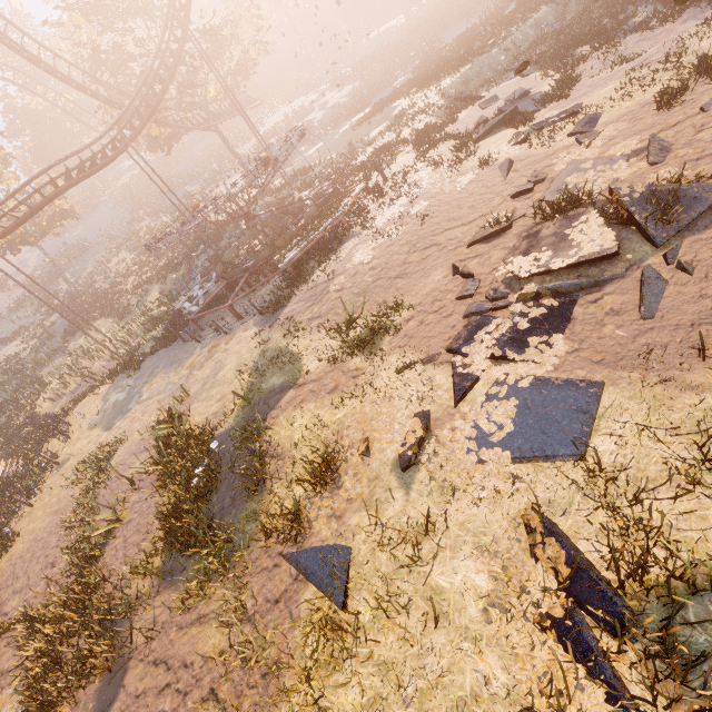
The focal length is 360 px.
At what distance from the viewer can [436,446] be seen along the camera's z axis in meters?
5.93

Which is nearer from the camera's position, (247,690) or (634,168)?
(247,690)

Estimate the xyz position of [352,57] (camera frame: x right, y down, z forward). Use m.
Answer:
(-0.68, -52.13, 62.12)

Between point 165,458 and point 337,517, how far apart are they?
6291mm

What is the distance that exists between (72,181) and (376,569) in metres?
26.9

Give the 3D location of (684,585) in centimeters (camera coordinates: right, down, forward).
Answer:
(311, 217, 336)

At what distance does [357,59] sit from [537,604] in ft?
240

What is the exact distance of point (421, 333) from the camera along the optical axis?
332 inches

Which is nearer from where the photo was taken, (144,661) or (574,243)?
(144,661)

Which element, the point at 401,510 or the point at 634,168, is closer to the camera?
the point at 401,510

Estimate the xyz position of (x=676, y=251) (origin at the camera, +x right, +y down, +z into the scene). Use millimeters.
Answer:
(5543, -1796, 6148)

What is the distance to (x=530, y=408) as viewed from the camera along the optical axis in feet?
18.4

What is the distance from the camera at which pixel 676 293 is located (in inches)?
222

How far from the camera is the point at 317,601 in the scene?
201 inches

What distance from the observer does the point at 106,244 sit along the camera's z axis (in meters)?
47.4

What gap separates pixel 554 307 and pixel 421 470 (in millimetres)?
3961

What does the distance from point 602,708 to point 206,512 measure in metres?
7.17

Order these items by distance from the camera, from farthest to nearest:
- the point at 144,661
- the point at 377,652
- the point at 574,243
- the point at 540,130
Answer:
1. the point at 540,130
2. the point at 574,243
3. the point at 144,661
4. the point at 377,652

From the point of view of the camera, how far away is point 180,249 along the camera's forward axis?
1426 inches

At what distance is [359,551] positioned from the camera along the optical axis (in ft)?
17.2

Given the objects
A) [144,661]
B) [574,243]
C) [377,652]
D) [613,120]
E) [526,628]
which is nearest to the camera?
[526,628]

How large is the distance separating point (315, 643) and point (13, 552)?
1284 centimetres

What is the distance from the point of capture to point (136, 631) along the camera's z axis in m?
6.52
